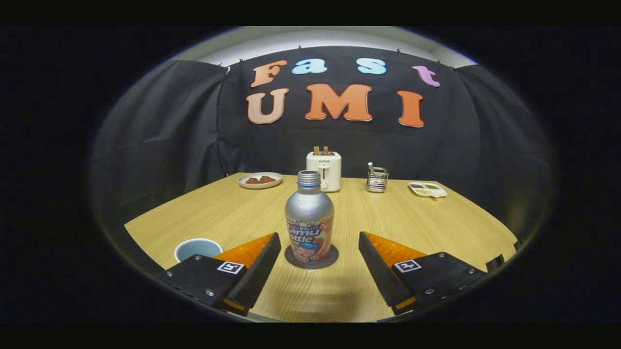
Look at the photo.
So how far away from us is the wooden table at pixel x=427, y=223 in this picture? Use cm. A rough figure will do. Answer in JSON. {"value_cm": 34}
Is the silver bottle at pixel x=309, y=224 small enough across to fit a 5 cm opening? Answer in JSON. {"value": false}
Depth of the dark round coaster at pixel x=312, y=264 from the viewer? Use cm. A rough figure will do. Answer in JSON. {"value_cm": 24}
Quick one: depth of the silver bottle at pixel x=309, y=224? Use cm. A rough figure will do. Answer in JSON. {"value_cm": 19}
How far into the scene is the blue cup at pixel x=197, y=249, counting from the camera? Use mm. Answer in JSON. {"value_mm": 161}
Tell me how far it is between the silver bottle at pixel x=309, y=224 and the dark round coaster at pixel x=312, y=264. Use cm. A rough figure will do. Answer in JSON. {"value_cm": 11}
